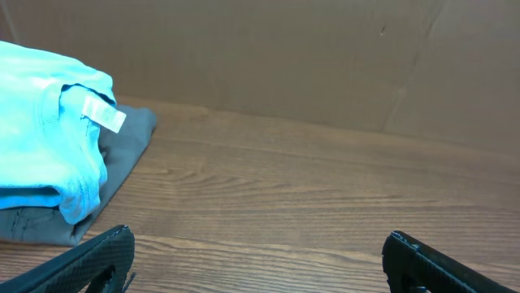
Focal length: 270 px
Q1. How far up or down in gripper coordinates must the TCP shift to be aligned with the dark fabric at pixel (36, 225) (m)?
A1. The up/down offset of the dark fabric at pixel (36, 225) from the tool axis, in the gripper's own frame, is 0.104 m down.

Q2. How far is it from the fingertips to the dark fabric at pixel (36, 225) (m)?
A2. The fingertips are 0.265 m from the dark fabric at pixel (36, 225).

